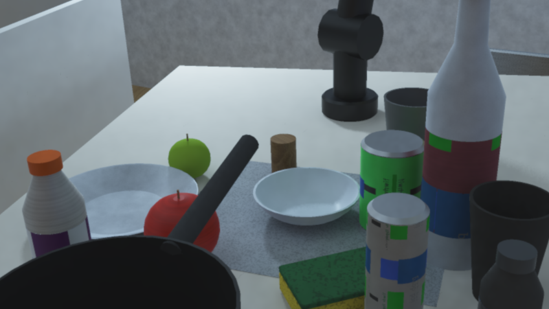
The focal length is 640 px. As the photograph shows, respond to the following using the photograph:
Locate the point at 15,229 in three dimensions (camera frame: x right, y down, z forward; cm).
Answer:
(-32.2, 9.3, 79.7)

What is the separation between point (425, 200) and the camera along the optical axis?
677 millimetres

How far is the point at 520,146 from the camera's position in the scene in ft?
3.19

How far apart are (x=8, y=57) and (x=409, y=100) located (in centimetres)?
64.2

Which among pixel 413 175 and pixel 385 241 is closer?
pixel 385 241

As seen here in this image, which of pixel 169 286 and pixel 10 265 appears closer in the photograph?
pixel 169 286

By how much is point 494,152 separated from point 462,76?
87 millimetres

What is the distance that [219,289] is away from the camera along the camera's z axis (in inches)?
20.58

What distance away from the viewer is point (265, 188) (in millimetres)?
826

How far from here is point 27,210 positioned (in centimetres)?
59.1

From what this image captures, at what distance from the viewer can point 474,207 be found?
1.941 feet

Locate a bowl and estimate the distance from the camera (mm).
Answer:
[306,195], 841 mm

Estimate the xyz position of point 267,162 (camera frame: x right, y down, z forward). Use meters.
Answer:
(-0.010, 0.012, 0.951)

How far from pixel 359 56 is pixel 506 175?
0.31m

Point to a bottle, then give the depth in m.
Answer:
[461, 132], 0.617 m

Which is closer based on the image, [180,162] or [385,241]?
[385,241]

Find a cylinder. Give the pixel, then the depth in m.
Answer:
(283, 151), 0.885 m

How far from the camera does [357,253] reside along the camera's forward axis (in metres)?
0.67

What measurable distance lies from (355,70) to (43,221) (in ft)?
2.05

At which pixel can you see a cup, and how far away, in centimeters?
[505, 228], 57.1 centimeters

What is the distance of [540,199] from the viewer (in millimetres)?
615
